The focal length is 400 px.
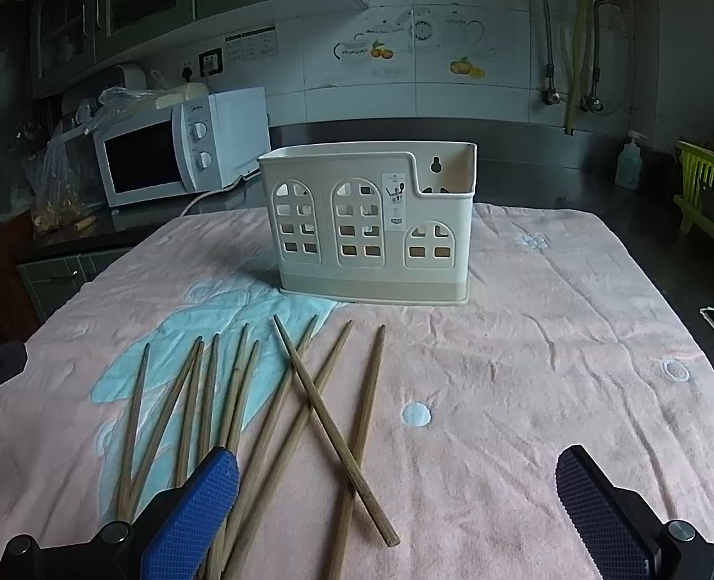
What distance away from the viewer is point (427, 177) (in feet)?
1.201

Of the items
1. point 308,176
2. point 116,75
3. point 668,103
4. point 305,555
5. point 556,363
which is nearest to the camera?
point 305,555

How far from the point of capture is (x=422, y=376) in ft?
0.932

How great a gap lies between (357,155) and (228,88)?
1063mm

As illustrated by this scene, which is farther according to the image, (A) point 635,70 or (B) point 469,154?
(A) point 635,70

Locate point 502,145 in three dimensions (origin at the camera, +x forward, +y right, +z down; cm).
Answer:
(104.5, 41.1, -43.5)

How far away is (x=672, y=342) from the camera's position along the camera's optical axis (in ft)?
0.922

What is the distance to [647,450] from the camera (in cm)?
19.3

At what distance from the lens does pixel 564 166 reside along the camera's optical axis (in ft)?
3.362

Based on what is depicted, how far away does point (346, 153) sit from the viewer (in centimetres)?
31.3

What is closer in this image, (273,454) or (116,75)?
(273,454)

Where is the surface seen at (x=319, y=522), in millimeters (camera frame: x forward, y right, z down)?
(189, -23, 126)

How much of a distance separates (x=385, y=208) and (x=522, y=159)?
910mm

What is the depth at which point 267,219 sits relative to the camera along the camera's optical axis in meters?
0.643

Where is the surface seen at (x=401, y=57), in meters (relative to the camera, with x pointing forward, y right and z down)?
(0.996, 0.111, -0.679)

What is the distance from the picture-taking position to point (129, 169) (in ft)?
3.061

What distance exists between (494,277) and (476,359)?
0.143 metres

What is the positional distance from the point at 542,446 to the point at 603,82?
44.59 inches

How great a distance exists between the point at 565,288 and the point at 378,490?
11.59 inches

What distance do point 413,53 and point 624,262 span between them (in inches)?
34.24

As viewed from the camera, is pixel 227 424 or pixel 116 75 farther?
pixel 116 75

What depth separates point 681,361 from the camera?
0.258 m

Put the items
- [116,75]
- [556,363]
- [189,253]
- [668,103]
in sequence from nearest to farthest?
1. [556,363]
2. [189,253]
3. [668,103]
4. [116,75]
